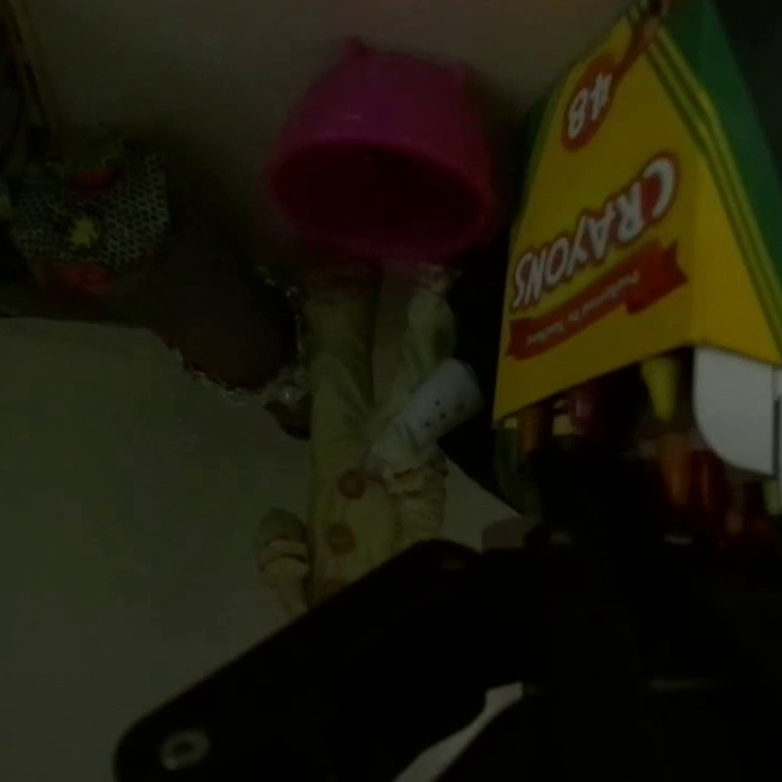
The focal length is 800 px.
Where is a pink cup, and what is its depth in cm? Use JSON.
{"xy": [382, 193], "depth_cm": 21.9}
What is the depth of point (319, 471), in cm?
28.2
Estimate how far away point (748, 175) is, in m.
0.136
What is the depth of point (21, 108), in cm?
21.6
